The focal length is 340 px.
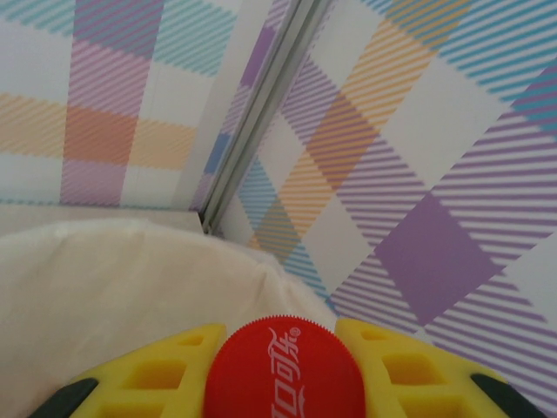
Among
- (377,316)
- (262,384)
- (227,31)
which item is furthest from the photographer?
(227,31)

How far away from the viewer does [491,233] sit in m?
0.26

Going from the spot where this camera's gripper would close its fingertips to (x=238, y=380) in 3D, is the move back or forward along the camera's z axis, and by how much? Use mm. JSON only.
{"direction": "back", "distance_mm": 31}

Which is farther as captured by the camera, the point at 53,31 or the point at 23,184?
the point at 23,184

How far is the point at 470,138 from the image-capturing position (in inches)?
10.99

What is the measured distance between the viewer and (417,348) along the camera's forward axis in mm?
70

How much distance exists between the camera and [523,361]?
9.47 inches

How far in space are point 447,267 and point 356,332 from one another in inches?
9.74

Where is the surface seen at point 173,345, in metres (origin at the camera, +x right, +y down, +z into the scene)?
(-0.022, 0.030, 0.075)

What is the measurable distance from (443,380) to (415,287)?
276 millimetres

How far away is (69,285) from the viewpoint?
0.580ft

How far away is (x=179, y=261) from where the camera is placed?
195 millimetres

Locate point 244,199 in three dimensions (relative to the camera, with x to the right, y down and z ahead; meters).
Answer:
(-0.051, -0.018, 0.593)

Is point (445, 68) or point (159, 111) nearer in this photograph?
point (445, 68)

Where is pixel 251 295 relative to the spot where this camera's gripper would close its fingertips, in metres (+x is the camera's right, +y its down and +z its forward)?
(-0.015, 0.017, 0.117)

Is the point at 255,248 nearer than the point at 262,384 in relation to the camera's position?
No

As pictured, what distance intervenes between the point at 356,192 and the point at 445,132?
0.11m

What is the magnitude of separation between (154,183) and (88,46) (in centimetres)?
23.5

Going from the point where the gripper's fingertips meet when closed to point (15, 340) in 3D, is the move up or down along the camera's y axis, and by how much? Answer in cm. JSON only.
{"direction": "down", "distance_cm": 3.5}

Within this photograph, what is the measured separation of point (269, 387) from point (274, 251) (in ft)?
1.48

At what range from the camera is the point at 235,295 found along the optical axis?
8.33 inches

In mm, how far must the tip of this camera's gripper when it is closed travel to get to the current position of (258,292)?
117

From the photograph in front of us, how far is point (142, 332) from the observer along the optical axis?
0.23 m

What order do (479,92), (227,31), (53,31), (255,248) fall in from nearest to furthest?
(479,92) < (53,31) < (227,31) < (255,248)

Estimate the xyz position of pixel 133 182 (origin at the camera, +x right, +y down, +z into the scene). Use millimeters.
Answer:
(-233, -46, 564)

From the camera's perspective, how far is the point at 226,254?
198mm

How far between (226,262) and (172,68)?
351 mm
